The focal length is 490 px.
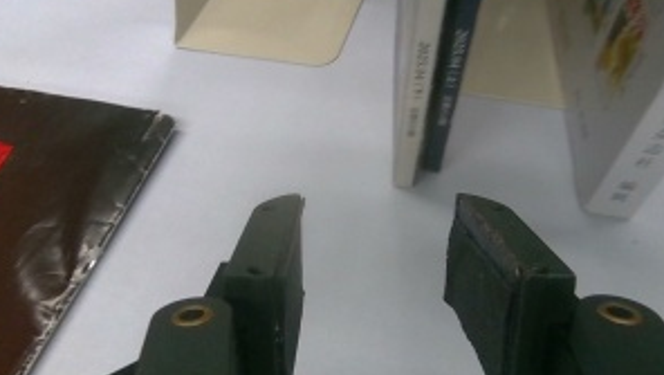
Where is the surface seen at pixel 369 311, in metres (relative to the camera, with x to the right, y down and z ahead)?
(0.012, 0.041, 0.162)

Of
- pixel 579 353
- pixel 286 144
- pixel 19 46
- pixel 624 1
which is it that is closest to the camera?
pixel 579 353

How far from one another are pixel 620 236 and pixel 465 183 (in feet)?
0.186

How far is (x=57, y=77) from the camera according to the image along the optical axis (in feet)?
0.816

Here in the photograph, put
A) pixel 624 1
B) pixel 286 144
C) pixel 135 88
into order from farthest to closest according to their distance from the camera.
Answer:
pixel 135 88, pixel 286 144, pixel 624 1

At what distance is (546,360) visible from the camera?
7.2 cm

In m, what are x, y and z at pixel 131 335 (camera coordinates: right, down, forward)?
(-0.068, 0.050, 0.164)

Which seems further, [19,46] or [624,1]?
[19,46]

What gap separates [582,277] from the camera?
16.3 cm

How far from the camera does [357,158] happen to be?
20.2cm

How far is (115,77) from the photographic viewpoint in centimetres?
24.5

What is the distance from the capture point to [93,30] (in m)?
0.271

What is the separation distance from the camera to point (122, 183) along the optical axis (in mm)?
200

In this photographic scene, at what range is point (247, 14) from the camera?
0.871ft

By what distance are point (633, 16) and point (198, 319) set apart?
15.8cm

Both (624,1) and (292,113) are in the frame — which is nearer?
(624,1)

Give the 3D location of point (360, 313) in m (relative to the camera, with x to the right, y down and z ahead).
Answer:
(0.009, 0.042, 0.162)

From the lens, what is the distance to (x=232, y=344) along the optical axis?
2.47 inches

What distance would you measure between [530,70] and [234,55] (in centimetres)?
14.2

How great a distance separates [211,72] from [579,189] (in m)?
0.172

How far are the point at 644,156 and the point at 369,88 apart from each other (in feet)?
0.379

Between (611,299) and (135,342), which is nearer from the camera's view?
(611,299)

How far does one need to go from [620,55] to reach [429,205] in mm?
80
